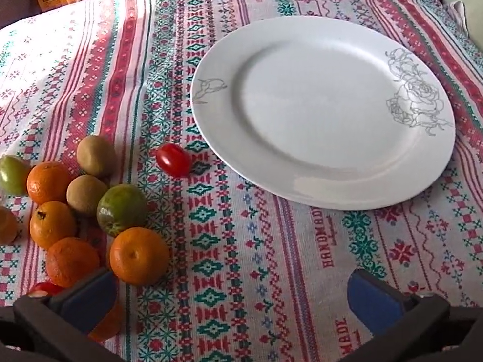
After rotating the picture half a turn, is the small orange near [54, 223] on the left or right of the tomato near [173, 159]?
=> right
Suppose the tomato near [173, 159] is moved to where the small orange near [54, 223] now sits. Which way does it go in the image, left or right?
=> left
